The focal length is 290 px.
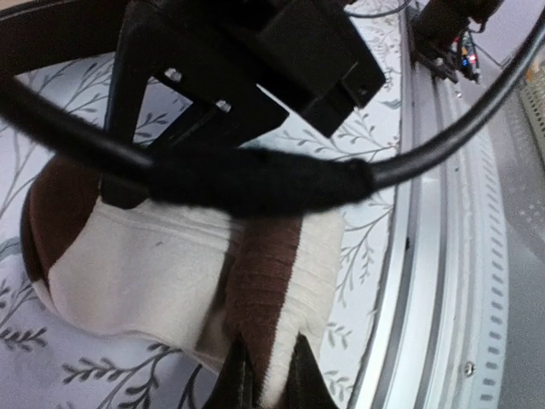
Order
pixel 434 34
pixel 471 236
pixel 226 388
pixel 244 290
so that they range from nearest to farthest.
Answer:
pixel 226 388
pixel 244 290
pixel 471 236
pixel 434 34

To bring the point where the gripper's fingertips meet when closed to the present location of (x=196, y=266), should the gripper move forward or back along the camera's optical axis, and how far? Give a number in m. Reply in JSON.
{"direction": "forward", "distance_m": 0.018}

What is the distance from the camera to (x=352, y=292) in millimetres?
134

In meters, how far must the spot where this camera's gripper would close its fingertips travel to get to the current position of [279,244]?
0.037

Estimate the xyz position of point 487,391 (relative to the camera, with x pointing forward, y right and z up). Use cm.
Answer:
(12.5, 14.4, -12.7)

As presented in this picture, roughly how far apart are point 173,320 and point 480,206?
23.3cm

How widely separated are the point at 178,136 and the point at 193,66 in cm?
4.5

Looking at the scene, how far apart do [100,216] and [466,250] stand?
0.220 metres

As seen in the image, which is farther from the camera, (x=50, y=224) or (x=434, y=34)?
(x=434, y=34)

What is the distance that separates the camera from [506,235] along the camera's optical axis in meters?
0.193

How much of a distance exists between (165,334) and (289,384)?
0.056 m

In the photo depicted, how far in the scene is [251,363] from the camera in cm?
7.3

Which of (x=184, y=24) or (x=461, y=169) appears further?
(x=461, y=169)

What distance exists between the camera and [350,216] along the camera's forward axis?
153 millimetres

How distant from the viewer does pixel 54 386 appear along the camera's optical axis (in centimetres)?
7.7

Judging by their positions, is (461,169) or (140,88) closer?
(140,88)

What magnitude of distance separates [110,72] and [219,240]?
12.7cm

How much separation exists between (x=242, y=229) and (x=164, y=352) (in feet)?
0.197

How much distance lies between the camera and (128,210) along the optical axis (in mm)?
115

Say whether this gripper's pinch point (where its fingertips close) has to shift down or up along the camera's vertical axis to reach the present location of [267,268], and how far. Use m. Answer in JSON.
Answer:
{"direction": "up", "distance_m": 0.029}

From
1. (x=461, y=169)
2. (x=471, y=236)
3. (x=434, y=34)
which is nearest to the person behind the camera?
(x=471, y=236)

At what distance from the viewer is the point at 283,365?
7.1 centimetres

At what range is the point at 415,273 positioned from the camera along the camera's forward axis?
15.0cm

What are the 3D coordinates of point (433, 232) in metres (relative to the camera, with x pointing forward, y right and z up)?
(0.168, 0.106, -0.021)

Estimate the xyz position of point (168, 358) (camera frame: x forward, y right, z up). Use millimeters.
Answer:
(99, -40, -62)

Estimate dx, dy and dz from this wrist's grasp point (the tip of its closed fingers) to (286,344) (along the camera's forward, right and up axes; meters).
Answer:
(-0.016, 0.005, 0.010)

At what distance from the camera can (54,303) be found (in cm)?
9.0
